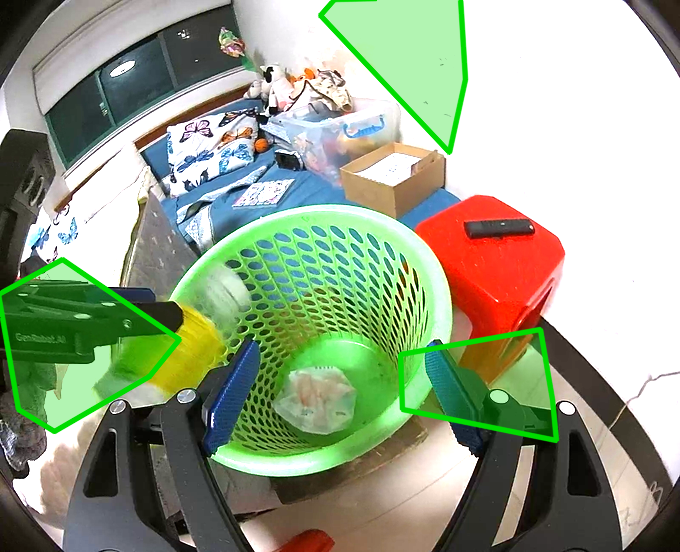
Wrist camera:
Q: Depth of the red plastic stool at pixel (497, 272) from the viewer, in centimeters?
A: ~40.0 centimetres
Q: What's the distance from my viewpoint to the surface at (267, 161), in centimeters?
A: ~122.0 centimetres
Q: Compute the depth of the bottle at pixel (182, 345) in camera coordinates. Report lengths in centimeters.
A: ~13.7 centimetres
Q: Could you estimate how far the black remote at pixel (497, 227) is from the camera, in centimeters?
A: ~44.5 centimetres
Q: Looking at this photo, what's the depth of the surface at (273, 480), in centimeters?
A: ~29.0 centimetres
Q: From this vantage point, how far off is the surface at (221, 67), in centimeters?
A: ~160.7 centimetres
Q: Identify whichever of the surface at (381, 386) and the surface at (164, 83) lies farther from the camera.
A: the surface at (164, 83)
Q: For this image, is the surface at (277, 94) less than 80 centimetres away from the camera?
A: no
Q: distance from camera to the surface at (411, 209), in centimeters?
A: ~69.9 centimetres
